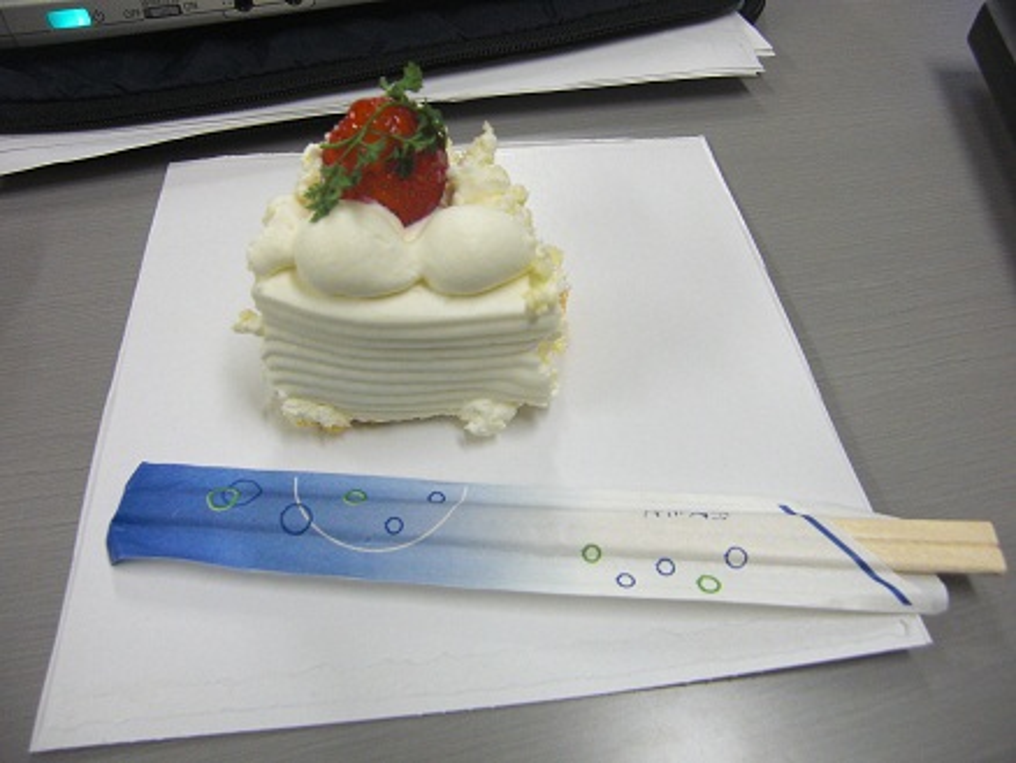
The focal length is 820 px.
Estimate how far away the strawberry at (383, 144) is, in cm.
19.7
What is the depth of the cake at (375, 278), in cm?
21.4
